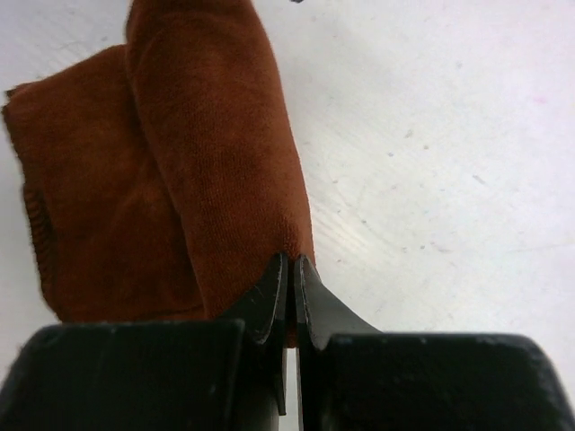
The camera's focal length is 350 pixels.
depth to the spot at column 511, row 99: 259 millimetres
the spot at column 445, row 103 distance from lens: 246 millimetres
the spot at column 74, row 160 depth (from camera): 176 millimetres
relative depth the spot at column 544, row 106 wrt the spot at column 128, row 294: 87 millimetres
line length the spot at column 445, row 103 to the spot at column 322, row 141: 96 millimetres
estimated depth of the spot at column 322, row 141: 226 millimetres
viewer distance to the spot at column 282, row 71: 221 millimetres
